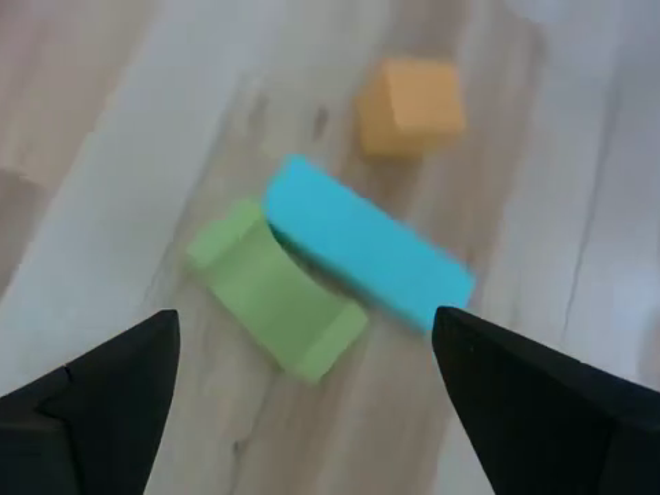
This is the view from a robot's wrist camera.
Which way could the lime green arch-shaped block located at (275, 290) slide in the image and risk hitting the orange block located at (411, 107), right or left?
Right.

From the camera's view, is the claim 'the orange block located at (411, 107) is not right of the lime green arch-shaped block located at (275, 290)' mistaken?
Yes.

